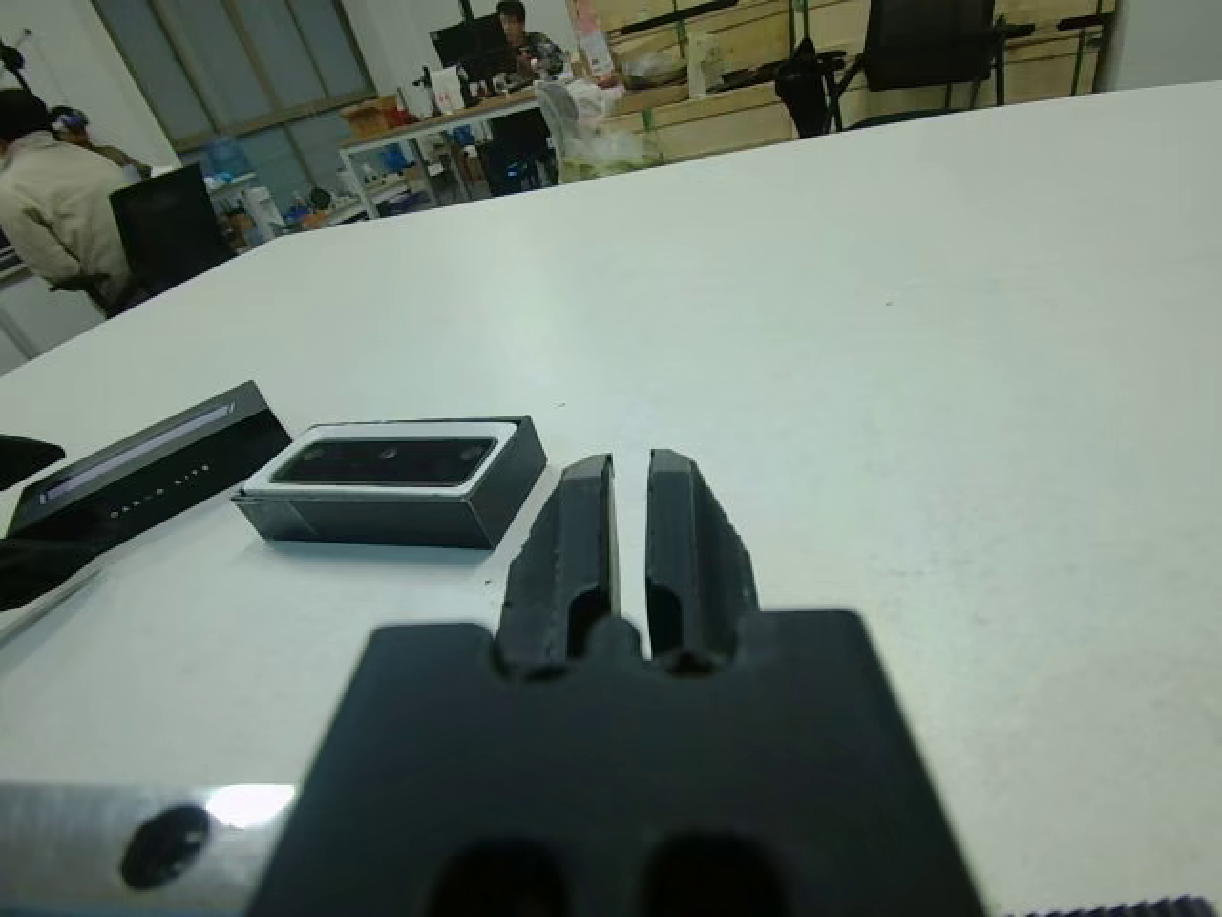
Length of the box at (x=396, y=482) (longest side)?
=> Approx. 110mm
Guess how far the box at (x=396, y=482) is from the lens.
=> Approx. 192mm
